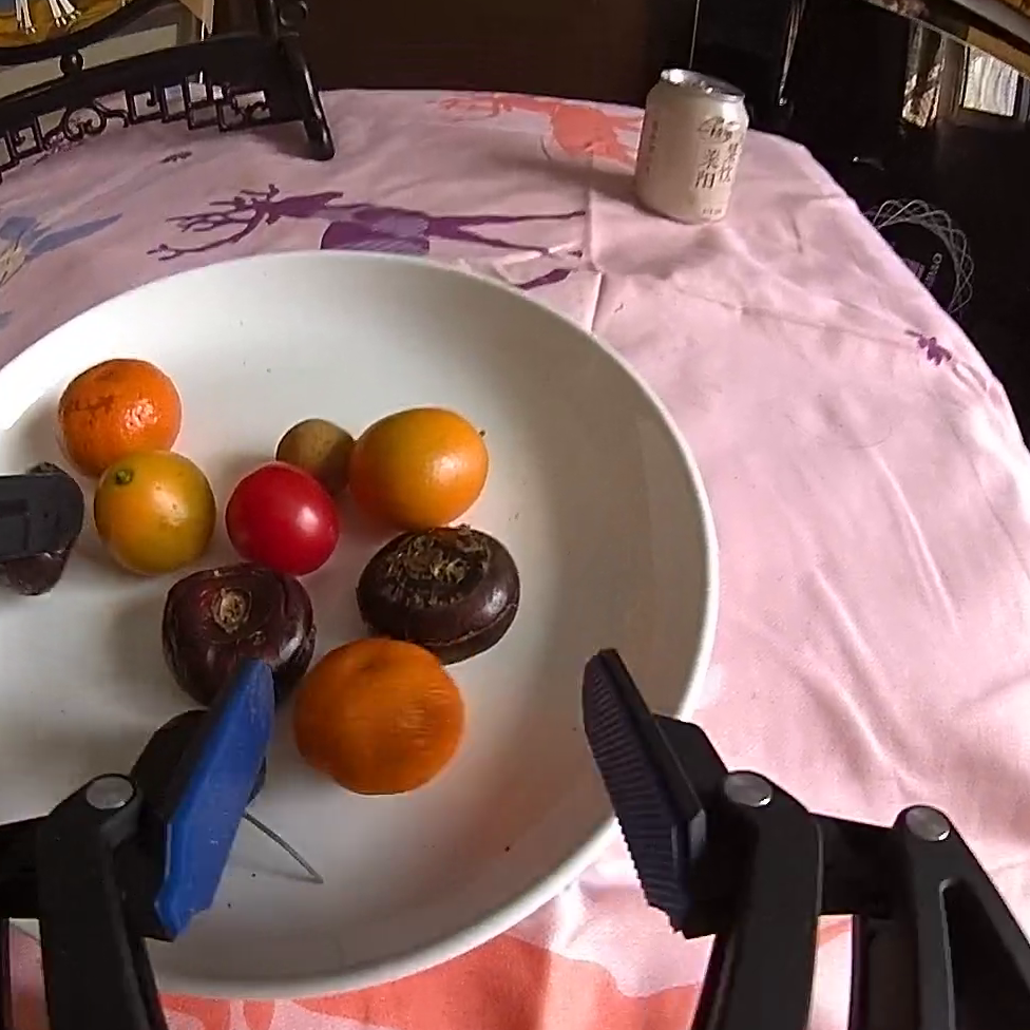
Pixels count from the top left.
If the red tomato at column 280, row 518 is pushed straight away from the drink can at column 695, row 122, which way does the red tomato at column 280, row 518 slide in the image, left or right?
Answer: left
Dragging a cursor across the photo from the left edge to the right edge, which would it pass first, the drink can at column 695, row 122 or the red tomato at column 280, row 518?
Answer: the red tomato
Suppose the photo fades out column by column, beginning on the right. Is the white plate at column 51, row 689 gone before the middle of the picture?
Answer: no
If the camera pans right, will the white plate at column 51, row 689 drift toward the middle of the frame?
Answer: no
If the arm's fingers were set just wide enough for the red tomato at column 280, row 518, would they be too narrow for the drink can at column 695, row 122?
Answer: yes
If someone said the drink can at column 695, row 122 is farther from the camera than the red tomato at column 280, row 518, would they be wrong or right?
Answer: right
